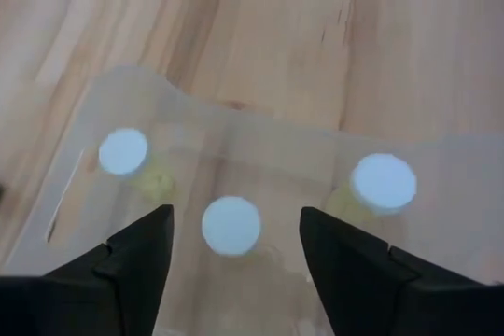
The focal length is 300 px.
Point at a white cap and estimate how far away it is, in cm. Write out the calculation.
Pixel: (384, 177)
Opposite edges: (360, 160), (405, 205)
Size in pixels = sqrt((405 - 360)^2 + (205 - 160)^2) = 64 px
Real size: about 2.5 cm
Depth = focal length * real size / size in pixels = 300 * 2.5 / 64 = 11.7 cm
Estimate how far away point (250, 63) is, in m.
0.232
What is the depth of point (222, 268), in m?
0.185
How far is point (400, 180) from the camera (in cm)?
12.7
